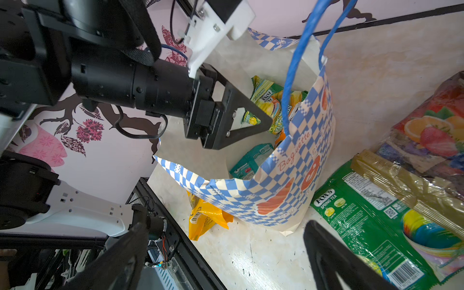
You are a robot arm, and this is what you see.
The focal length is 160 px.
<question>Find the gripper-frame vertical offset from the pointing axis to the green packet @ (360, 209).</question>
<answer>down 12.8 cm</answer>
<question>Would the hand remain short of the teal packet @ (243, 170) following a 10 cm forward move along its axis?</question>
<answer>yes</answer>
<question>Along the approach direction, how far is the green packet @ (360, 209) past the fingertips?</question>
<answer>12.9 cm</answer>
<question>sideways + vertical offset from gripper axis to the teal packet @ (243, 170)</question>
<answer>right 4.5 cm and down 17.8 cm</answer>
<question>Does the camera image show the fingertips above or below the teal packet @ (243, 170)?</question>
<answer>below</answer>
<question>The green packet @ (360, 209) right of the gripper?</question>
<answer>yes</answer>
